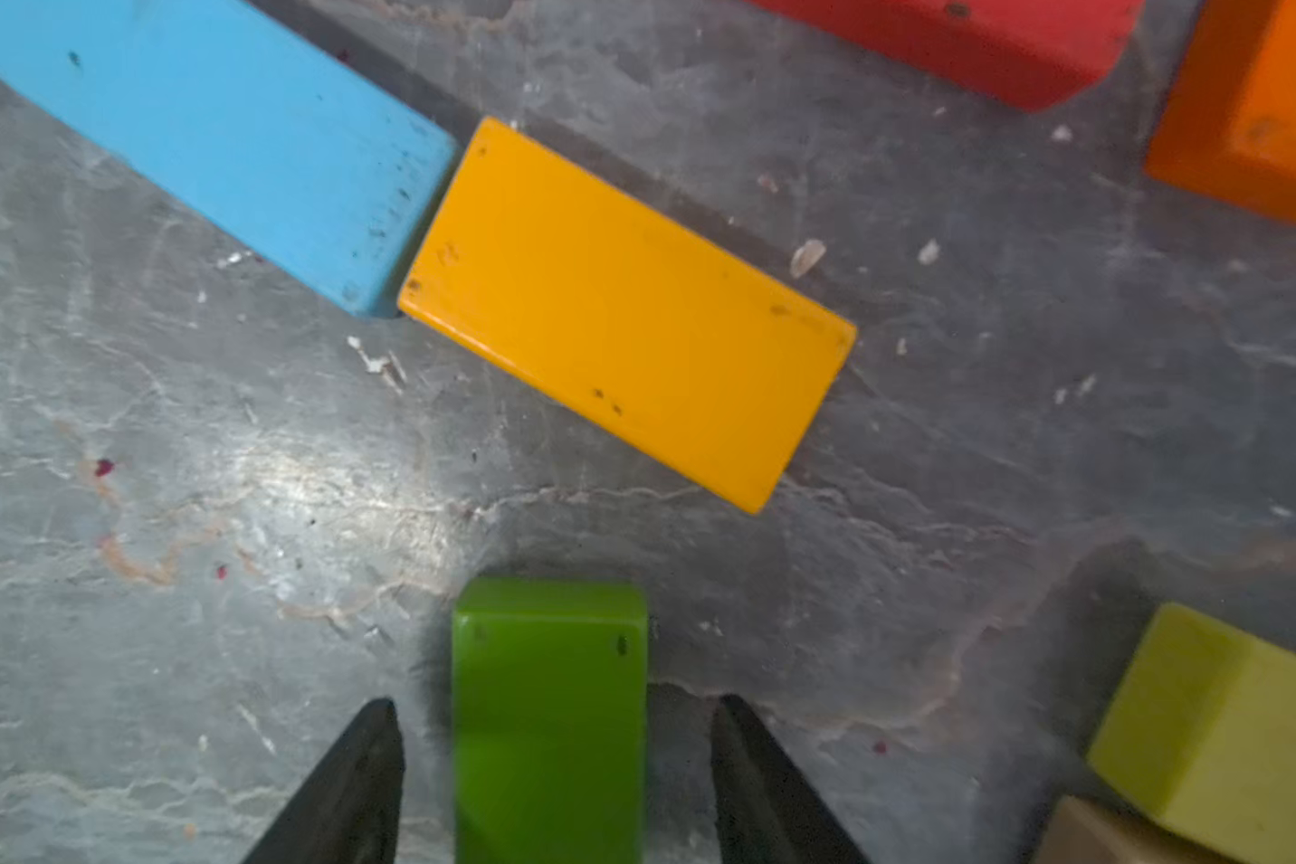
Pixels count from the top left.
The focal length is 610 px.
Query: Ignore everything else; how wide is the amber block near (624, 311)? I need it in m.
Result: 0.029 m
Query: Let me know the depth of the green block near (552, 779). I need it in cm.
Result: 9.2 cm
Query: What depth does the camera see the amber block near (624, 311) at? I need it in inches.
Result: 3.4 in
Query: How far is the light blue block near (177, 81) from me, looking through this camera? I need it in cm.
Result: 9.0 cm
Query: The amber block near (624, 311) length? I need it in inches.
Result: 2.4 in
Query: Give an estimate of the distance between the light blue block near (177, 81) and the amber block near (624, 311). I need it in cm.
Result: 7.3 cm
